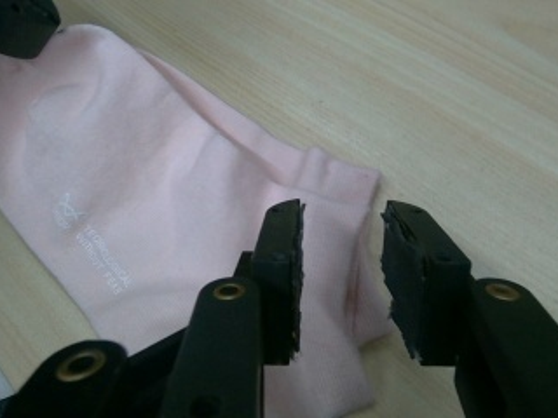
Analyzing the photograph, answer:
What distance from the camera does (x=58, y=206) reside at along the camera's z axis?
0.142m

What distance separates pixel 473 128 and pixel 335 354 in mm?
105

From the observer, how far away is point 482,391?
61 mm

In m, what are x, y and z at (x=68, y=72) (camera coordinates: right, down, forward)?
(-0.087, -0.057, 0.164)

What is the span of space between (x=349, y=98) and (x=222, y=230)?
0.279ft

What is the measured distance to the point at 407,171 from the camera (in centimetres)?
14.5

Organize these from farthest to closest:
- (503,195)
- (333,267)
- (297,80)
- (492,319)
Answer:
(297,80) > (503,195) > (333,267) > (492,319)

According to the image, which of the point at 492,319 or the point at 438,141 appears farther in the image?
the point at 438,141

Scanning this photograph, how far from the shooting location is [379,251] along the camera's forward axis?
128mm

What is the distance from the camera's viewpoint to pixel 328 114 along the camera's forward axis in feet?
0.531

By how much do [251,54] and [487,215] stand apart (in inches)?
5.00

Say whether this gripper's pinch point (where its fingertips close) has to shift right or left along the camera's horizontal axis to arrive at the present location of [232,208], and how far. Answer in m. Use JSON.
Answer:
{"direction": "left", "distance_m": 0.032}

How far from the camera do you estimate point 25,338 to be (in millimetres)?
156

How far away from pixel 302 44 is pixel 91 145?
4.02 inches

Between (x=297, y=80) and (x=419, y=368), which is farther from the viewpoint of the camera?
(x=297, y=80)

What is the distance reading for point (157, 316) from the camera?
4.36 inches

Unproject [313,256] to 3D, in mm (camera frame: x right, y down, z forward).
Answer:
(11, 15, 115)

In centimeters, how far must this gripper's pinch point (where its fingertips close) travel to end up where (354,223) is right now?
1.2

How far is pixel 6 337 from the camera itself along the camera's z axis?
0.158m

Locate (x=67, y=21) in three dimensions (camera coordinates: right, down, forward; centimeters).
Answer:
(-11.6, -10.3, 21.7)

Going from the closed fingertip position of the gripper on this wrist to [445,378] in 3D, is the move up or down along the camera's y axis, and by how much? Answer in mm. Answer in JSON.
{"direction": "down", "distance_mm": 47}

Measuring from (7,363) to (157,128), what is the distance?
0.357 feet

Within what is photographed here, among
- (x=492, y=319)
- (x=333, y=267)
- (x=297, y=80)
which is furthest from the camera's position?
(x=297, y=80)

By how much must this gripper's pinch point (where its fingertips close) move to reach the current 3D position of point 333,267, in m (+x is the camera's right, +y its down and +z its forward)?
(-0.002, 0.009, 0.000)

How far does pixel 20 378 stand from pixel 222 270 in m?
0.100

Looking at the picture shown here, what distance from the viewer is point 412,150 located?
148mm

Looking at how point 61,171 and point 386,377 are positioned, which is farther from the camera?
point 61,171
